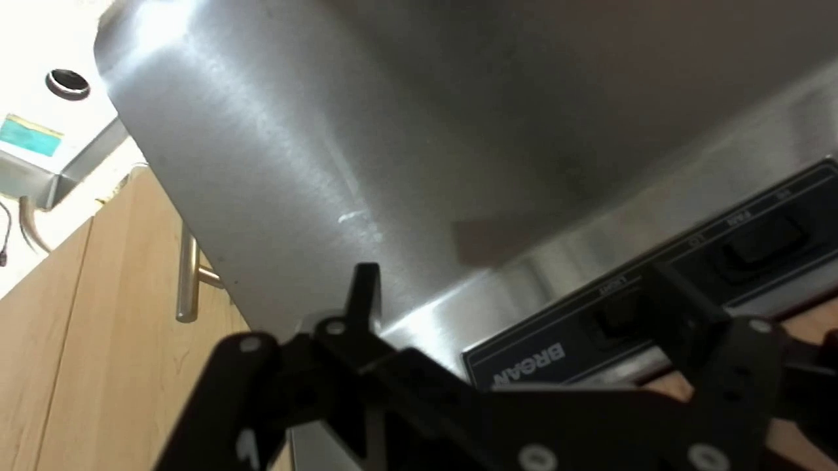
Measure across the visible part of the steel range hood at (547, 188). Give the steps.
Actual span ≈ 21.6 cm
Edge pixels: (164, 188), (762, 188)
Span in pixels = 762 − 164 = 598 px
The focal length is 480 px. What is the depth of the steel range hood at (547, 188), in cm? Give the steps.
Distance from the camera = focal length × actual span / span in pixels = 480 × 21.6 / 598 = 17.3 cm
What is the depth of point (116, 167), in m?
1.14
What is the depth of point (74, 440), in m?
0.34
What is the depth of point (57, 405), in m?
0.38
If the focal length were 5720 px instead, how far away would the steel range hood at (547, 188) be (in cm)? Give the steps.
Distance from the camera = focal length × actual span / span in pixels = 5720 × 21.6 / 598 = 206.6 cm
